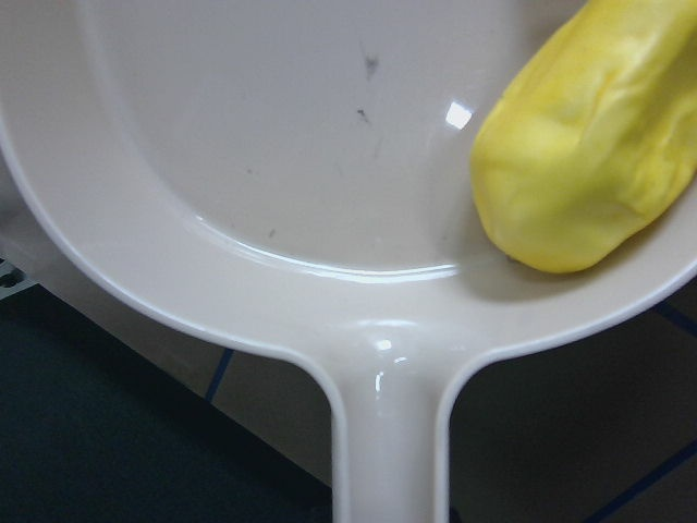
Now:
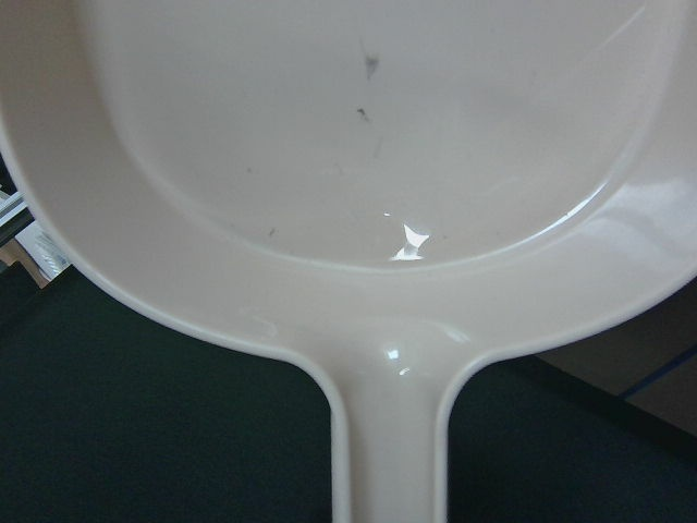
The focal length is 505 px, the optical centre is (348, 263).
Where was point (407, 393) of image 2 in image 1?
moved
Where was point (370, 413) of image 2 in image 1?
moved
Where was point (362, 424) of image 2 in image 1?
moved
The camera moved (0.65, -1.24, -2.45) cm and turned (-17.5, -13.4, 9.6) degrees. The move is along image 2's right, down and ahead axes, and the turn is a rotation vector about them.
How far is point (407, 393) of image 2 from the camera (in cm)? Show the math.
In image 1: it moved, so can't triangulate
Estimated depth ≈ 14.1 cm
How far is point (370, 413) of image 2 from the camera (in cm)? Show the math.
In image 1: it moved, so can't triangulate
Estimated depth ≈ 13.9 cm
